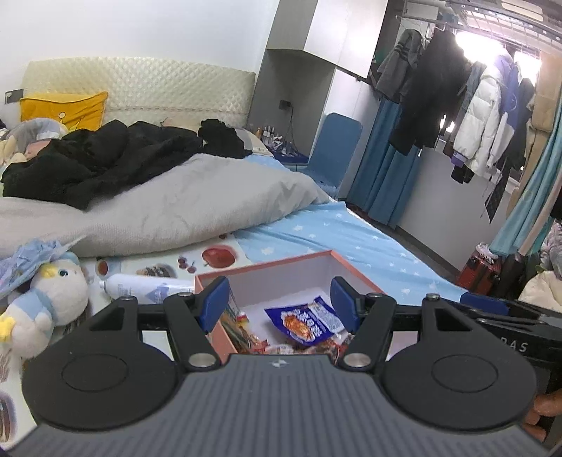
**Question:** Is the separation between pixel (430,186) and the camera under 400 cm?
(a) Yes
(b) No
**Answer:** (a) Yes

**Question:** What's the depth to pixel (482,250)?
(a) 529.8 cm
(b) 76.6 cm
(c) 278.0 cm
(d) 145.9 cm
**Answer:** (d) 145.9 cm

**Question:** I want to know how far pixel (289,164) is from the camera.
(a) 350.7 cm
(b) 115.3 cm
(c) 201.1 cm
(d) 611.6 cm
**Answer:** (c) 201.1 cm

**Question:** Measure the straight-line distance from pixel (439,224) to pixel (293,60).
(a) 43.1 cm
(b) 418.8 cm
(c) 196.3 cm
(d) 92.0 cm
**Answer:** (c) 196.3 cm

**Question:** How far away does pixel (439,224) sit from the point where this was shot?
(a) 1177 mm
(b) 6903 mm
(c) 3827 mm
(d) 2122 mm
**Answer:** (d) 2122 mm

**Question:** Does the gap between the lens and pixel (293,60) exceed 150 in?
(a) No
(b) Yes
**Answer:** (a) No

